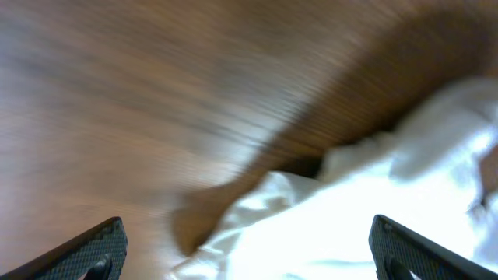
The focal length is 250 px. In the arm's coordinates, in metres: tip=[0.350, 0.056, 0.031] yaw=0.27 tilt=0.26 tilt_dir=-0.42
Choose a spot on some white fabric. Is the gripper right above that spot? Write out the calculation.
White fabric: pixel (329, 213)
Where the gripper would land: (231, 159)
Error right in the image ~ 0.049 m
Error up in the image ~ -0.028 m
Image right, in the arm's axes = (cos(yaw), sin(yaw)) = (cos(0.27), sin(0.27)) = (0.964, 0.267)
Image up, in the arm's axes = (-sin(yaw), cos(yaw)) = (-0.267, 0.964)
Move = error right * image right + error up * image up = 0.049 * (0.964, 0.267) + (-0.028) * (-0.267, 0.964) = (0.055, -0.014) m
New position = tip + move = (0.350, 0.056) + (0.055, -0.014) = (0.405, 0.042) m
Distance to move = sqrt(0.055**2 + (-0.014)**2) = 0.057 m
Lined up (within 0.02 m)? 0.057 >= 0.02, so no
